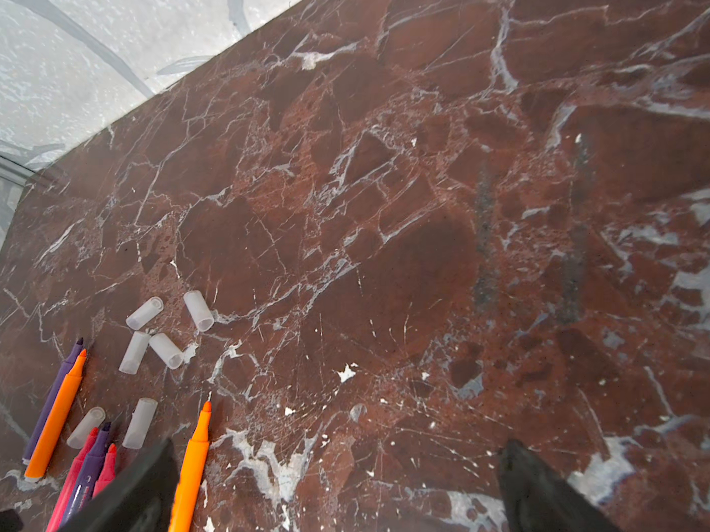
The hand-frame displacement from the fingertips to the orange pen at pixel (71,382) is 27.5 cm left, 18.4 cm down and 21.0 cm forward.
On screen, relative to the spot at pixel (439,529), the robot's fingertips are higher.
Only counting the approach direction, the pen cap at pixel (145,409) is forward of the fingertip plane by 14.8 cm.
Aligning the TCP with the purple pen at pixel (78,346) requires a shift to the left.
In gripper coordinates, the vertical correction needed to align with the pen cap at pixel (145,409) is 15.3 cm down.
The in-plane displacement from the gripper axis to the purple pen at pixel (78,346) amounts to 28.0 cm left and 16.4 cm down.
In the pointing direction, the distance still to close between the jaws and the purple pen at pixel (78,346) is 23.9 cm.
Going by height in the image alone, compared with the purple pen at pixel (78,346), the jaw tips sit lower.
